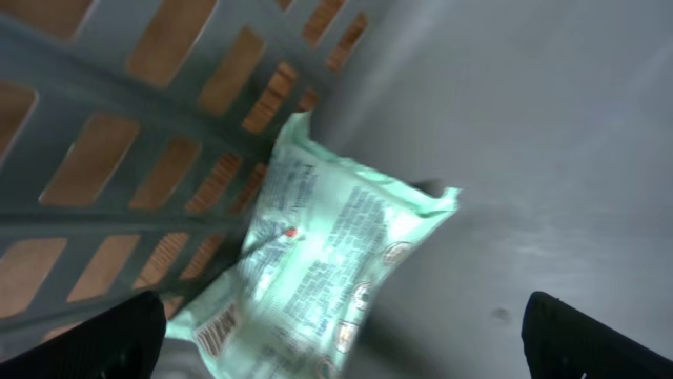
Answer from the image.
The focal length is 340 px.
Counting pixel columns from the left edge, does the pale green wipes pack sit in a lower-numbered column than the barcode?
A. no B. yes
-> A
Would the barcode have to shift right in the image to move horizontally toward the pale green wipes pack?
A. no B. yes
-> B
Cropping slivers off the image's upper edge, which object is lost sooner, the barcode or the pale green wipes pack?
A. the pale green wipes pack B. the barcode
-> A
